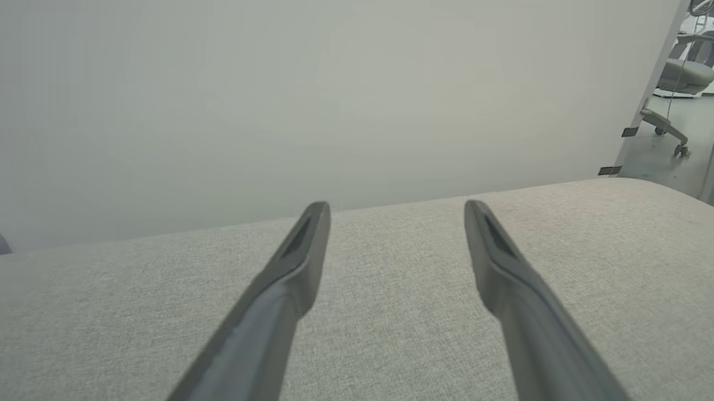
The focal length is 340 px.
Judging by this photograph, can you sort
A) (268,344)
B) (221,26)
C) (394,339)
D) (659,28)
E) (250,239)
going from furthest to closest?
1. (659,28)
2. (221,26)
3. (250,239)
4. (394,339)
5. (268,344)

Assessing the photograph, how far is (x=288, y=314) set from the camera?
3.02 inches

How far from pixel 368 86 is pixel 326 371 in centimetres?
42.6

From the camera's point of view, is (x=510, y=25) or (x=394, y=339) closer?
(x=394, y=339)

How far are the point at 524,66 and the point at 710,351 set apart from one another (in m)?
0.48

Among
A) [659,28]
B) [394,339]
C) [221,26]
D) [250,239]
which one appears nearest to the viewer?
[394,339]

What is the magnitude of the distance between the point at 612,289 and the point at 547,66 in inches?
17.33

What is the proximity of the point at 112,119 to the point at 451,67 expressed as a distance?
0.51 m

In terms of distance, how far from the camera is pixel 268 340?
0.07 metres

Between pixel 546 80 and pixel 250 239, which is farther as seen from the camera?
pixel 546 80

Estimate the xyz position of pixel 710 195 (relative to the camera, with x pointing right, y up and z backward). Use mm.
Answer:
(1185, 15, -1016)

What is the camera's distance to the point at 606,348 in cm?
22.8

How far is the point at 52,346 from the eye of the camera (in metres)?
0.23

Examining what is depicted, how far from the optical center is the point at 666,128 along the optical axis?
170.5cm

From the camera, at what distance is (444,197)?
2.195 ft

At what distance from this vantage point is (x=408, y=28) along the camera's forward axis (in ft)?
1.62

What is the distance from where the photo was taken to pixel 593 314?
25.4 centimetres

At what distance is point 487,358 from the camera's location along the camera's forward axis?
222 mm

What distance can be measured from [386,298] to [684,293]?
0.881 ft

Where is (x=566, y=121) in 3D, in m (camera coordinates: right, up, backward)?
(0.413, 0.155, -0.633)

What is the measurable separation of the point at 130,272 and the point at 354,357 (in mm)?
208

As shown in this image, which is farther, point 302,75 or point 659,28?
point 659,28

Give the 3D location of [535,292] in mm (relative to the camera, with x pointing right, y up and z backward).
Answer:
(37, -19, -69)
